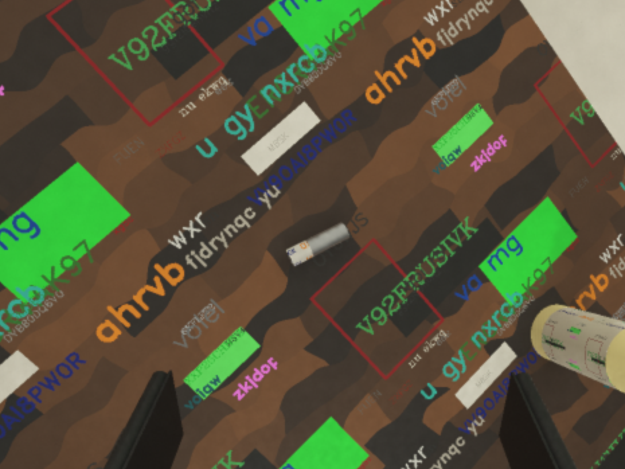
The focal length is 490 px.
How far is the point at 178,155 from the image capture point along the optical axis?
370 millimetres

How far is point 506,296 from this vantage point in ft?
1.407

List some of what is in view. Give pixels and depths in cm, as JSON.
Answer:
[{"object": "battery", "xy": [317, 243], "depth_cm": 37.8}]

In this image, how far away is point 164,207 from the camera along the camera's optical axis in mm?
369

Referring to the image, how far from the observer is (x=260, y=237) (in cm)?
38.4

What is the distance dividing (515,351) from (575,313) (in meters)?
0.063

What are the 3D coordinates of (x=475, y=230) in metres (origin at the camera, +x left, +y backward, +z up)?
(-0.143, -0.420, 0.003)

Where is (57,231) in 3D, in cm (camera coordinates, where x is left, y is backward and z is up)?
(17.9, -35.6, 0.2)

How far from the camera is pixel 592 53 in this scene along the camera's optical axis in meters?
1.372

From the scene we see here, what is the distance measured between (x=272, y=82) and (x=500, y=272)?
0.834ft

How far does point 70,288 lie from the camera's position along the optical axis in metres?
0.359

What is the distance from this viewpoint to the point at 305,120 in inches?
15.24

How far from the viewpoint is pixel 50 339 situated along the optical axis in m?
0.358

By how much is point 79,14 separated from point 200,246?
0.181m
